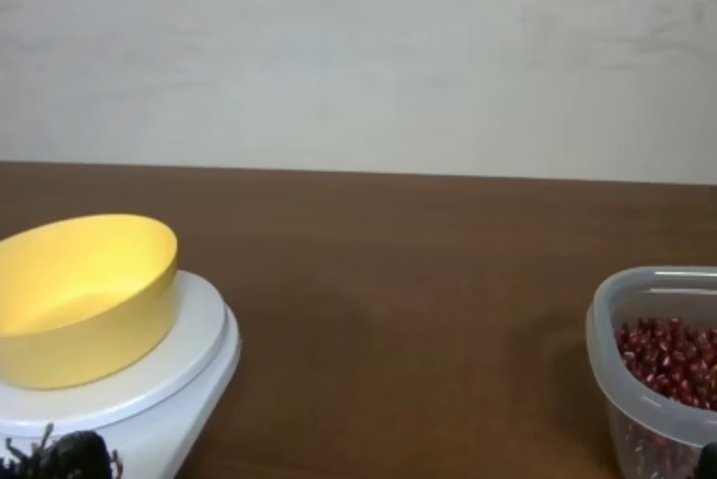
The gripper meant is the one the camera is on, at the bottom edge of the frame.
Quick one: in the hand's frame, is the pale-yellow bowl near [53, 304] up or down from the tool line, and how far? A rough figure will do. The up/down move of the end effector in its own frame that lines it up with the pale-yellow bowl near [53, 304] is 11 cm down.
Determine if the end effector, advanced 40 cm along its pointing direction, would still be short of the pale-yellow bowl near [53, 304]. nope
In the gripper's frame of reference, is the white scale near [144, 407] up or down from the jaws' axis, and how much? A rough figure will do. The up/down move of the end effector in its own frame that lines it up with the white scale near [144, 407] is 13 cm down.
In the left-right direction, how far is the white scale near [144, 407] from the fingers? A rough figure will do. I need to move sideways to line up with the white scale near [144, 407], and the move is 13 cm to the left.
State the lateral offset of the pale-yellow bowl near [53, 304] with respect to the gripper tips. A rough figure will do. Laterally, the pale-yellow bowl near [53, 304] lies away from the gripper tips by 21 cm to the left.
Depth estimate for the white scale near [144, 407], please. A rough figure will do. From the lens, the white scale near [144, 407] is about 31 cm away.
